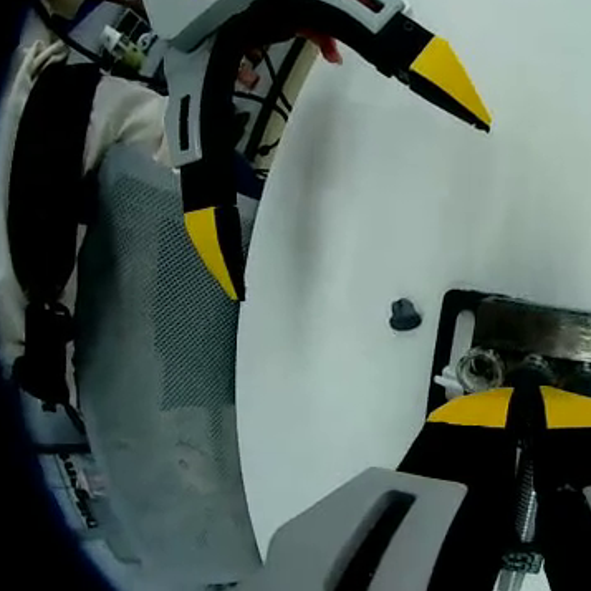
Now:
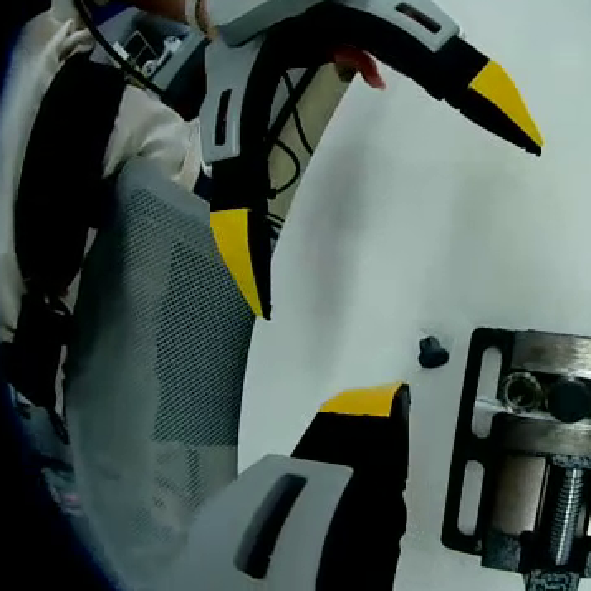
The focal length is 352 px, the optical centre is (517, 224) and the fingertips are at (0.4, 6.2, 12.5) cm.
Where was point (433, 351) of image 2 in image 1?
[404, 314]
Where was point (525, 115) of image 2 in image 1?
[471, 92]
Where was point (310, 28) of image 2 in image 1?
[262, 17]
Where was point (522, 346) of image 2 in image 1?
[485, 320]
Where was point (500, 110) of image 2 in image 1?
[442, 89]
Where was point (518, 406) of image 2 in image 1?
[479, 383]
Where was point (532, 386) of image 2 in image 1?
[493, 364]
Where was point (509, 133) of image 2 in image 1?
[456, 110]
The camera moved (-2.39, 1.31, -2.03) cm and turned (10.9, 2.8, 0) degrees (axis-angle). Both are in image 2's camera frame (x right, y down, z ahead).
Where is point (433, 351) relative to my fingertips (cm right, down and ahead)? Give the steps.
Same point in image 1: (404, 314)
Lens distortion: small
Without the rotation = (404, 314) rotated by (-10.9, -2.8, 0) degrees = (376, 392)
Disparity in x = 376 - 433 = -57 px
Pixels from centre = 376 - 517 = -141 px
Depth = (focal length · move right - pixels from centre · move ahead) / disparity = (352 · (-2.39) - (-141) · (-2.03)) / (-57) = (-841.28 - 286.23) / (-57) = -1127.51 / (-57) = 19.8 cm
Right of the camera ≈ -5.1 cm
Down from the camera ≈ 7.6 cm
Offset = (right, down, depth) - fingertips = (-5.1, 7.6, 19.8) - (0.4, 6.2, 12.5) = (-5.5, 1.4, 7.3) cm
Is that point where the fingertips would close? no
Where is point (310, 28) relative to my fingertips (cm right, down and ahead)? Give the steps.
Same point in image 1: (262, 17)
Lens distortion: too large to triangulate
Depth by eye ≈ 13.7 cm
Right of the camera ≈ -10.7 cm
Down from the camera ≈ -10.1 cm
Offset = (right, down, depth) - fingertips = (-10.7, -10.1, 13.7) - (0.4, 6.2, 12.5) = (-11.1, -16.3, 1.2) cm
Is that point where the fingertips would close? no
